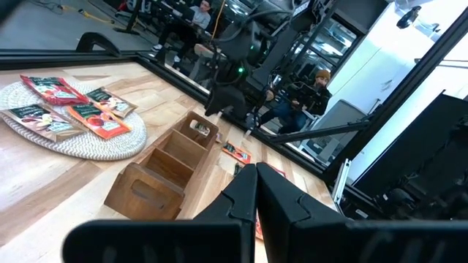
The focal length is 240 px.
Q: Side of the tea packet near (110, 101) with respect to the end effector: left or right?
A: left
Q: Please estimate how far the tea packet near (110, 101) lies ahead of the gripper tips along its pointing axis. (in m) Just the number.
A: 0.322
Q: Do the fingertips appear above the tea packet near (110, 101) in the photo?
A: no
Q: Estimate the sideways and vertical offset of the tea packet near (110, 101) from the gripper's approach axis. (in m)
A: left 0.238; down 0.034
